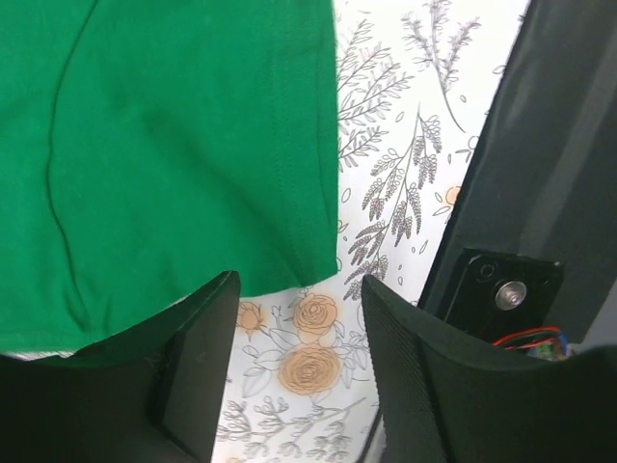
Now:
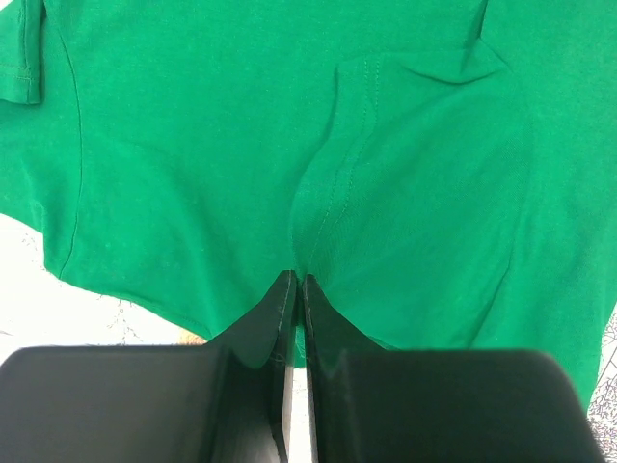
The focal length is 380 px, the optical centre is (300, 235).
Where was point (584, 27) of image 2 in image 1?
out of view
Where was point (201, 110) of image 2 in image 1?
out of view
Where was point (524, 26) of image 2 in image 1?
out of view
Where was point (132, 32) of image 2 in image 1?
out of view
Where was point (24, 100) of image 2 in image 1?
out of view
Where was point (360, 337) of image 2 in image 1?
on the gripper
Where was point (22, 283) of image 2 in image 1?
out of view
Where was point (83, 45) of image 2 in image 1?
out of view
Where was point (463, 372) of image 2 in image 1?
on the gripper
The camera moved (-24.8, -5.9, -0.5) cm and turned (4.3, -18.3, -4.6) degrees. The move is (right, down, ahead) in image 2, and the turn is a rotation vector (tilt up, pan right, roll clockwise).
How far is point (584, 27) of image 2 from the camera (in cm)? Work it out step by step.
Same point in image 1: out of view, so can't triangulate
Estimated depth ≈ 17.9 cm
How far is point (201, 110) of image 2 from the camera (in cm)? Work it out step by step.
Same point in image 1: out of view, so can't triangulate
Estimated depth ≈ 22.4 cm
